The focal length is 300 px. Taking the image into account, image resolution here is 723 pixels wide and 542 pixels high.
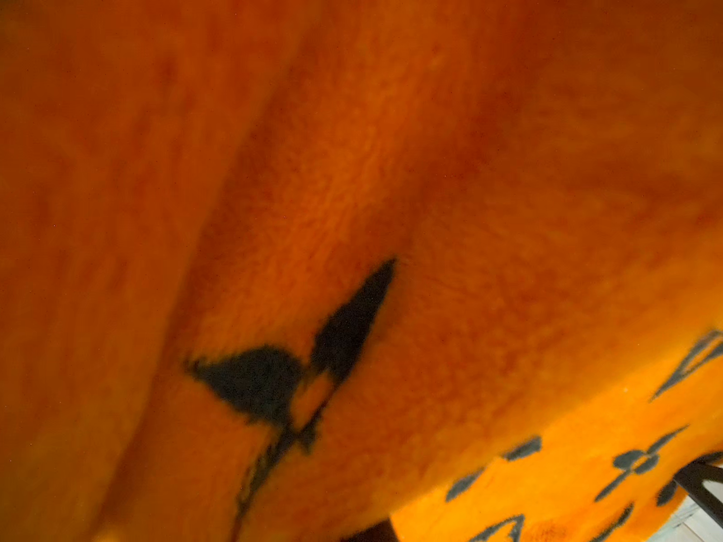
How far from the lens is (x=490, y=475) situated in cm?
12.1

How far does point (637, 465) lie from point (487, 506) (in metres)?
0.125

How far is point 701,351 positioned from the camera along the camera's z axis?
14.3cm

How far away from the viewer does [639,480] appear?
0.669 feet

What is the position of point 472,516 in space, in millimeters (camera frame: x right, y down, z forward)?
(47, 97, 130)

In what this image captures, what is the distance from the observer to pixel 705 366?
0.509 ft

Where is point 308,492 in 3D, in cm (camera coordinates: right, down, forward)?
(-1.1, 4.3, 6.2)

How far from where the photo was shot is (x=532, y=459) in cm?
13.1

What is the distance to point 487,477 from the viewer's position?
0.121 meters

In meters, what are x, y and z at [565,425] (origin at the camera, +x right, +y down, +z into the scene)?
(0.082, 0.059, 0.127)

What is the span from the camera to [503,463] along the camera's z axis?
0.121 m

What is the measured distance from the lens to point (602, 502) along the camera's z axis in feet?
0.641

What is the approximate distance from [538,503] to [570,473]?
21 mm

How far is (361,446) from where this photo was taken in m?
0.062
